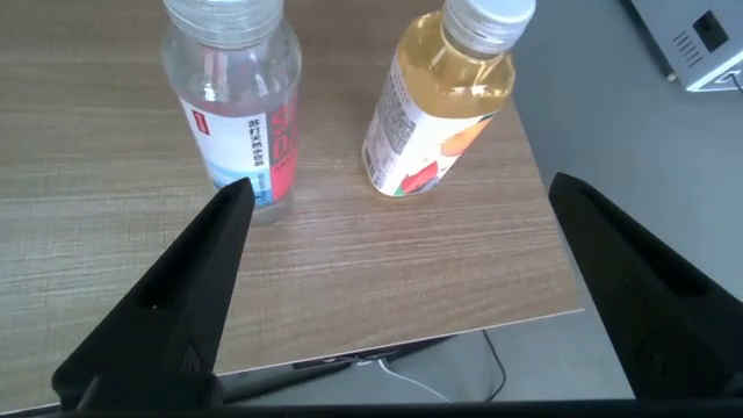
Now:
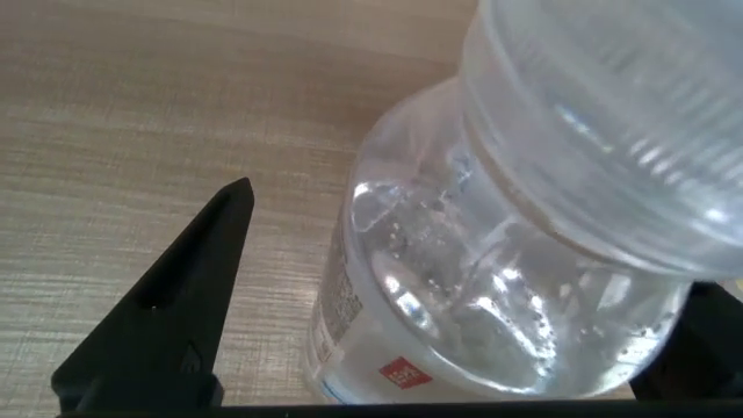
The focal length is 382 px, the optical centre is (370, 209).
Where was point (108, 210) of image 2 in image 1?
[67, 120]
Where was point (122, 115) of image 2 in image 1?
[59, 51]
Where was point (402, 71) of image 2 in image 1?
out of view
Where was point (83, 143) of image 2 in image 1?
[34, 75]
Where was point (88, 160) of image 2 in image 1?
[42, 87]
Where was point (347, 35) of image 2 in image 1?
out of view
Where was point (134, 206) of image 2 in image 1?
[85, 115]
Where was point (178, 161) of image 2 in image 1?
[111, 82]
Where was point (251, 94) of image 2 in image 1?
[158, 26]
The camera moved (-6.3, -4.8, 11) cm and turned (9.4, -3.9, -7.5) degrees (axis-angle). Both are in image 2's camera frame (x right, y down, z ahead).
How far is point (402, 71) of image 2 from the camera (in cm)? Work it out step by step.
In image 1: out of view, so can't triangulate
Estimated depth ≈ 30.4 cm
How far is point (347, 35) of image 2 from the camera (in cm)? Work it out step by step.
In image 1: out of view, so can't triangulate
Estimated depth ≈ 30.7 cm
